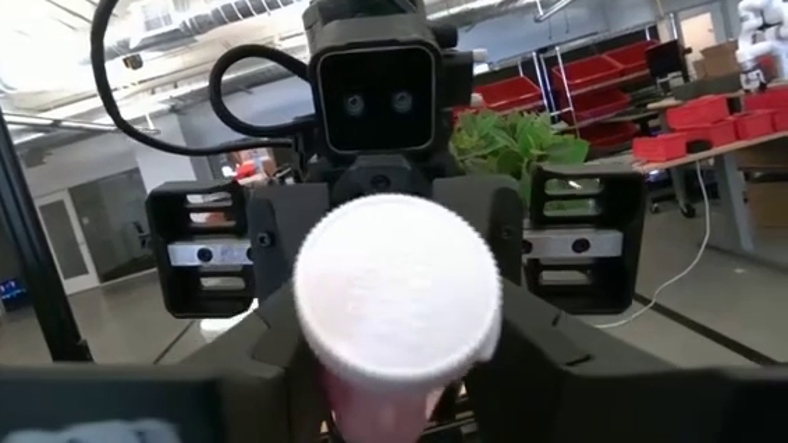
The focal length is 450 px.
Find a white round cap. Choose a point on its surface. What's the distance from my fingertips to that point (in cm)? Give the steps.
Where the fingertips would meet: at (388, 271), depth ~ 10.9 cm
White round cap: at (396, 277), depth ~ 6.1 cm
Forward = object depth - fingertip depth = 6.1 - 10.9 = -4.8 cm
Right of the fingertips ~ -0.4 cm
Down from the fingertips ~ -0.7 cm
Total distance = sqrt(forward**2 + right**2 + down**2) = sqrt((-4.8)**2 + (-0.4)**2 + (-0.7)**2) = 4.9 cm
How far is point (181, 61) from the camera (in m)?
4.597
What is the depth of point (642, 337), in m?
2.245
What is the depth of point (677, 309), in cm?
238.8
